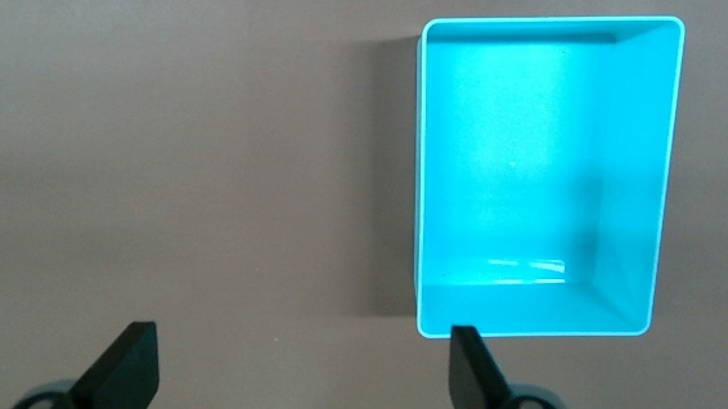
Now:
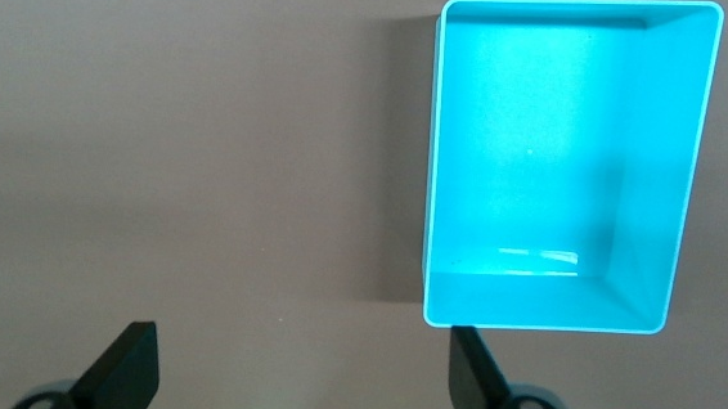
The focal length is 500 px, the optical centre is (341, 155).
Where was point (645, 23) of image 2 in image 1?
[614, 38]
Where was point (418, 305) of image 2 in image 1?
[412, 318]
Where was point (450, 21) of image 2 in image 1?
[431, 41]
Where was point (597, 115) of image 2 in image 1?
[574, 126]
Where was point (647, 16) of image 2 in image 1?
[615, 31]
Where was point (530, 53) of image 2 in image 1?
[508, 69]
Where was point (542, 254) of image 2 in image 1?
[529, 263]
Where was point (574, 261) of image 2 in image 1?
[560, 269]
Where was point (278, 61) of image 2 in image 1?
[266, 85]
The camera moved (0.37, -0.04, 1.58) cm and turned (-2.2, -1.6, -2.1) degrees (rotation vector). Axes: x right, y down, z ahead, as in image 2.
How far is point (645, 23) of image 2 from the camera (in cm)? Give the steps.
In image 1: (614, 38)
Lens distortion: small
Without the rotation = (614, 38) rotated by (2.2, 1.6, 2.1) degrees = (640, 26)
Shift in x = 640 - 645 = -5 px, too small to triangulate
Depth ≈ 51.1 cm
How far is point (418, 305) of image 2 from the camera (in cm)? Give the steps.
In image 1: (412, 318)
Lens distortion: small
Without the rotation = (412, 318) rotated by (2.2, 1.6, 2.1) degrees = (420, 300)
Shift in y = 300 - 305 = -5 px, too small to triangulate
Depth ≈ 60.8 cm
